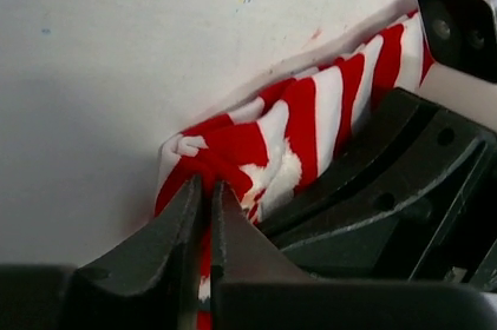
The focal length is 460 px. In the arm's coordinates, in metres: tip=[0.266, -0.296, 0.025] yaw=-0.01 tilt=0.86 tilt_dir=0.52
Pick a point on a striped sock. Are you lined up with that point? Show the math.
Striped sock: pixel (324, 103)
Where the gripper would land if it went straight down: (177, 170)
Offset right in the picture ≈ 0.066 m
Offset up in the picture ≈ 0.010 m
Picture right, in the arm's axes = (cos(yaw), sin(yaw)) = (cos(-0.01), sin(-0.01)) = (1.000, -0.010)
Picture up, in the arm's axes = (-sin(yaw), cos(yaw)) = (0.010, 1.000)
Move = offset right × picture right + offset up × picture up = 0.066 × (1.000, -0.010) + 0.010 × (0.010, 1.000) = (0.066, 0.009) m
Goal = tip + move = (0.266, -0.296) + (0.066, 0.009) = (0.332, -0.287) m
Length of the move = √(0.066² + 0.009²) = 0.067 m
Lined up (within 0.02 m)? 0.067 ≥ 0.02, so no
